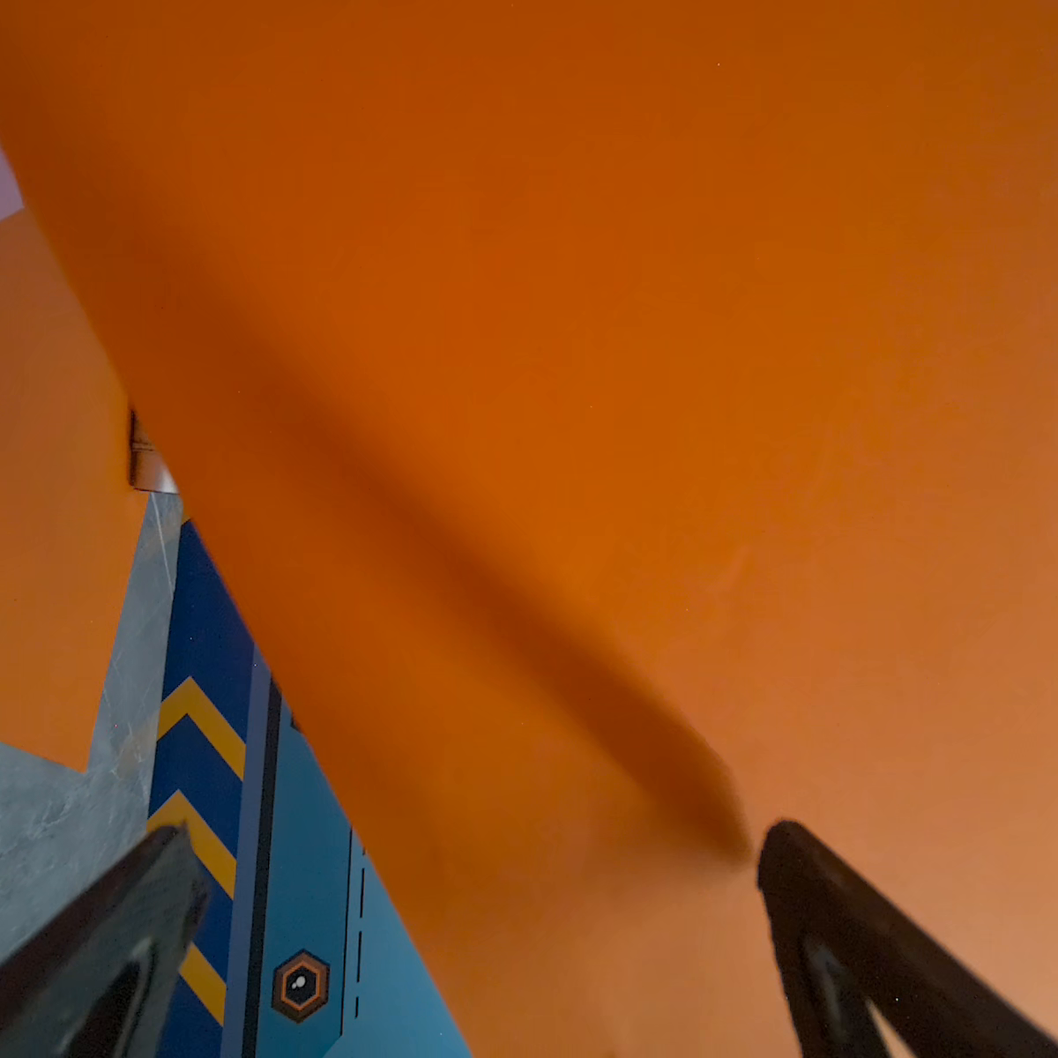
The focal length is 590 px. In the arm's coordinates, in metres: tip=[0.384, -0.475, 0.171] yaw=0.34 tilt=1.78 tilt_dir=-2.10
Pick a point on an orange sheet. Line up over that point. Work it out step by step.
Orange sheet: pixel (621, 332)
Going straight down, the gripper lands at: (483, 855)
Offset right in the picture ≈ 0.029 m
Offset up in the picture ≈ -0.072 m, ignoring height (the point only appears above the landing spot because of the viewpoint)
Picture right, in the arm's axes = (cos(yaw), sin(yaw)) = (cos(0.34), sin(0.34)) = (0.943, 0.333)
Picture up, in the arm's axes = (-sin(yaw), cos(yaw)) = (-0.333, 0.943)
Move = offset right · picture right + offset up · picture up = 0.029 · (0.943, 0.333) + (-0.072) · (-0.333, 0.943) = (0.051, -0.058) m
Goal = tip + move = (0.384, -0.475) + (0.051, -0.058) = (0.435, -0.533) m
Length of the move = √(0.051² + (-0.058)²) = 0.077 m
Lined up before the move (within 0.02 m)? 0.077 ≥ 0.02, so no
